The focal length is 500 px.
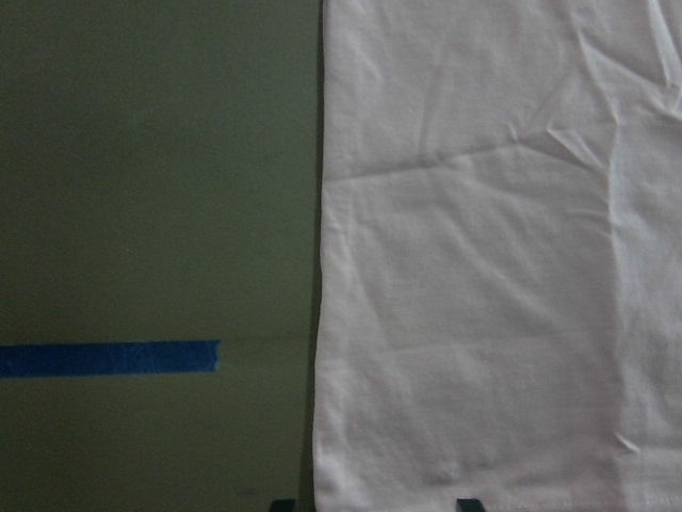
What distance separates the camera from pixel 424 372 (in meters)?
0.170

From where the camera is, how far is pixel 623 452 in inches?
7.04

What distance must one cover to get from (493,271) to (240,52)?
114mm

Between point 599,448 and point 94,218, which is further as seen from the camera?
point 599,448

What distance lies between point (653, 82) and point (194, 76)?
0.167m

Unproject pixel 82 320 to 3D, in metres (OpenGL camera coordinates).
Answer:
(-0.081, -0.019, -0.156)

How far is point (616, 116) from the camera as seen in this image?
18.2 cm

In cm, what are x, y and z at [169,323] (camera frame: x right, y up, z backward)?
(-5.5, -2.1, -15.9)

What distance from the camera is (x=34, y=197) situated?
0.510 ft

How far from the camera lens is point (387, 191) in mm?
170

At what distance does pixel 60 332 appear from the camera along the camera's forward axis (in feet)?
0.508

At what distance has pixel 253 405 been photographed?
0.162 m

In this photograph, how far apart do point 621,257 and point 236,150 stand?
0.143 meters

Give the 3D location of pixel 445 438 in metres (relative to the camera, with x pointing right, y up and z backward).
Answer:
(0.036, -0.062, -0.170)

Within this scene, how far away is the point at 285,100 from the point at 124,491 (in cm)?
13.6

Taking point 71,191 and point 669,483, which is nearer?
point 71,191

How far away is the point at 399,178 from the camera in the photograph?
171 mm

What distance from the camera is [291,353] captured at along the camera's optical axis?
0.539 ft

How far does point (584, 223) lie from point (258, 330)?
0.122 metres

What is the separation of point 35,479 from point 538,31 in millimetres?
226

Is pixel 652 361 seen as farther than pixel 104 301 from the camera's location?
Yes
